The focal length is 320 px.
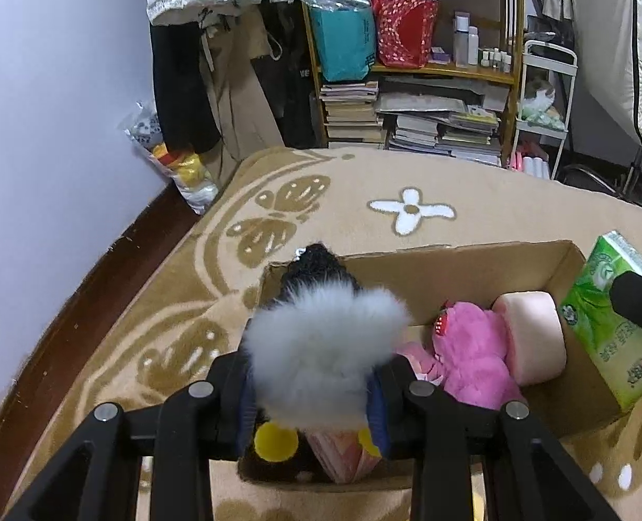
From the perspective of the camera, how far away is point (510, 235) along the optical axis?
0.358 metres

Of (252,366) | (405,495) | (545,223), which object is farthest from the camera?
(545,223)

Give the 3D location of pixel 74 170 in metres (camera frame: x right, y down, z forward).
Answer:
(-0.788, -0.281, 0.782)

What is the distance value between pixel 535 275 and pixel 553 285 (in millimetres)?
26

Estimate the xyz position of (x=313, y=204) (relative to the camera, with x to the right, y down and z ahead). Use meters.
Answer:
(-0.010, -0.078, 0.445)

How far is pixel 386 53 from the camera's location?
2.794 feet

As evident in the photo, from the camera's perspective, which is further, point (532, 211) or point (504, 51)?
point (504, 51)

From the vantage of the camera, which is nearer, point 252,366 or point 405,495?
point 252,366

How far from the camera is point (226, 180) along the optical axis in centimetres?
114.3

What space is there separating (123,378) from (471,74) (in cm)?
114.9

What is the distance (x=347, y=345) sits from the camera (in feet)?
0.300

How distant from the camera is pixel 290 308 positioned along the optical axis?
0.099 meters

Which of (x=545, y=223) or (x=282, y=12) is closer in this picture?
(x=545, y=223)

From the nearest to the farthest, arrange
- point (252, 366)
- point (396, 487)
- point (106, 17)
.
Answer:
point (252, 366)
point (396, 487)
point (106, 17)

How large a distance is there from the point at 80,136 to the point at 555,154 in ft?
5.509

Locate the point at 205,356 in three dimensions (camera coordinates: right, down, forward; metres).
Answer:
(-0.116, 0.098, 0.304)

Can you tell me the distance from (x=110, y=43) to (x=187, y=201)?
689 mm

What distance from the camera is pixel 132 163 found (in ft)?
3.274

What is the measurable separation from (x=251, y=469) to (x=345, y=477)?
0.164ft

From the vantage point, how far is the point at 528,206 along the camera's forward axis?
1.291 feet

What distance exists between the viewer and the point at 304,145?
116.7cm

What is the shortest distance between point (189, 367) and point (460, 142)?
3.635 ft

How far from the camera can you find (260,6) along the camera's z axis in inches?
31.97
